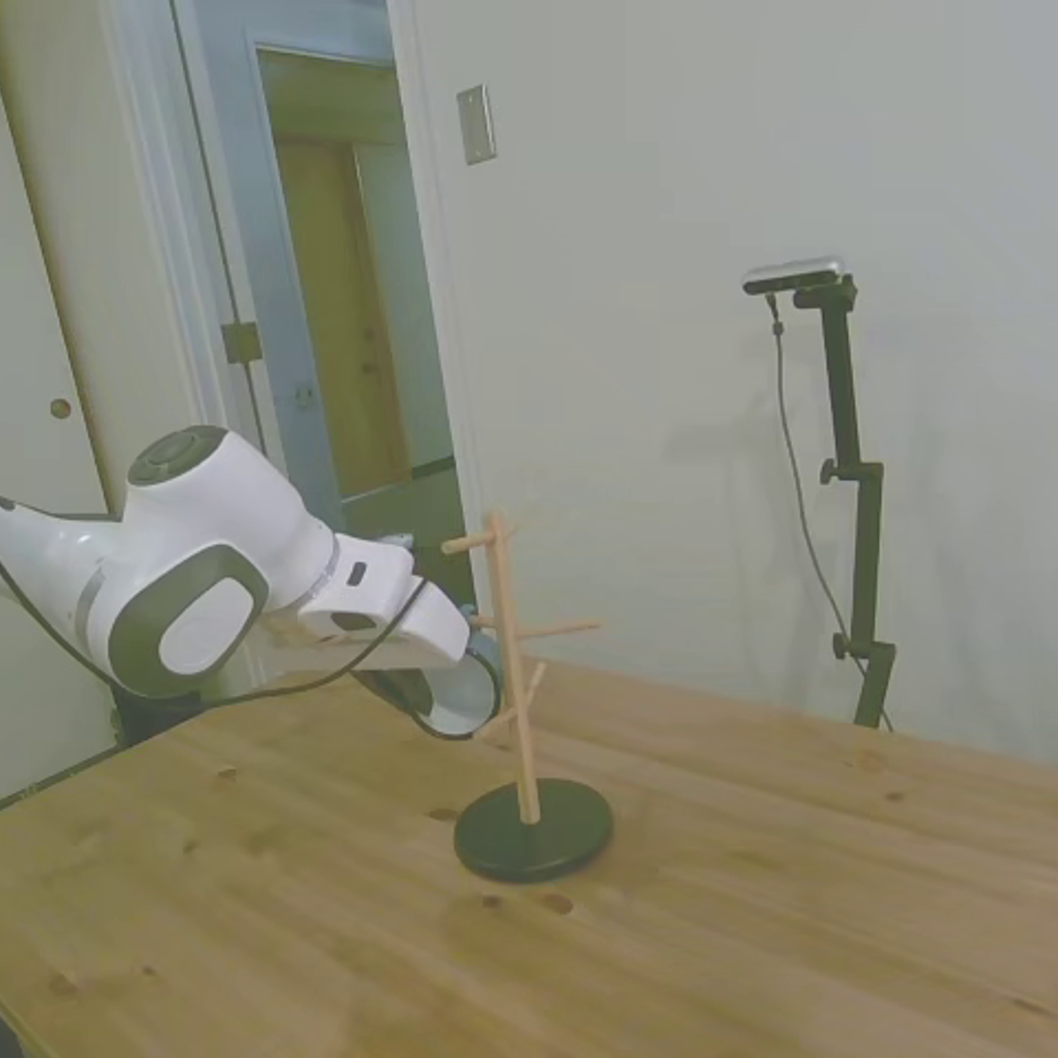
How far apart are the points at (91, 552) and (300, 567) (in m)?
0.14
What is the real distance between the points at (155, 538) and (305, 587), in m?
0.11
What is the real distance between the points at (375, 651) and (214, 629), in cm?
16.1
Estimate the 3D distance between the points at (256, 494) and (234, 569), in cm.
5.3
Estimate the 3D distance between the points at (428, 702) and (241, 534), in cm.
28.3
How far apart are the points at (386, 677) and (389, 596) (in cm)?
14.1
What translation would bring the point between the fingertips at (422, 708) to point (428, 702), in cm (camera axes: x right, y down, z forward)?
0.7, -0.8, -1.0
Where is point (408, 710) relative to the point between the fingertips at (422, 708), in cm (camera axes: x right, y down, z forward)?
-1.1, -0.1, -1.4
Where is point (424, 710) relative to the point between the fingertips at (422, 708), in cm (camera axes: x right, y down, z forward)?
0.4, -0.2, -1.8
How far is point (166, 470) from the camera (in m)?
0.56
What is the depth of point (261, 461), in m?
0.60
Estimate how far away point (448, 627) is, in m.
0.68
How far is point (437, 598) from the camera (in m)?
0.67
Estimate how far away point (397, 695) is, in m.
0.78
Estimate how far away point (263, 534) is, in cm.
59.6
